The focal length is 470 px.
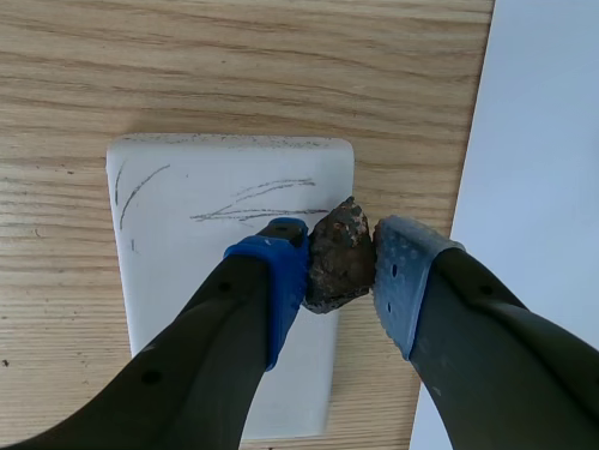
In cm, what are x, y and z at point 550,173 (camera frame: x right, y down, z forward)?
(7.4, -1.5, 13.8)

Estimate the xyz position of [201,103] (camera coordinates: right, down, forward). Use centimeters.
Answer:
(-2.5, -3.1, 12.0)

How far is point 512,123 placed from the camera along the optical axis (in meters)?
0.13

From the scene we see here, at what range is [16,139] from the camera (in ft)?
0.39

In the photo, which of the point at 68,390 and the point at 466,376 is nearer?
the point at 466,376

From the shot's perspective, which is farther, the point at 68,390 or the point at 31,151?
the point at 68,390

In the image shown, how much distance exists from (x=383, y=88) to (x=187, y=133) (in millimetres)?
52

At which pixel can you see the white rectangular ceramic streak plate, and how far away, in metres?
(180, 265), 0.122 metres

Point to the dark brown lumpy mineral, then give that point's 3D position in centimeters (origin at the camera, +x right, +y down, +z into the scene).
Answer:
(339,255), at (1.1, 0.9, 13.4)

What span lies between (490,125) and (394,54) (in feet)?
0.11

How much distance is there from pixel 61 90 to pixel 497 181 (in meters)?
0.12

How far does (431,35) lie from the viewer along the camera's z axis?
119mm

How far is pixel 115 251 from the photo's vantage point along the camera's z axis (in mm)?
135

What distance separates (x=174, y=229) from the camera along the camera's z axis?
0.12 m

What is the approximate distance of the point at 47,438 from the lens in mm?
63

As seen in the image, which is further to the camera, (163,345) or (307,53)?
(307,53)

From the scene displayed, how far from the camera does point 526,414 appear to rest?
3.16 inches

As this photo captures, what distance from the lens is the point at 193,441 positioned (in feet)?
0.24

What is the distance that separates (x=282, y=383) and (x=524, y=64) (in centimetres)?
11.2
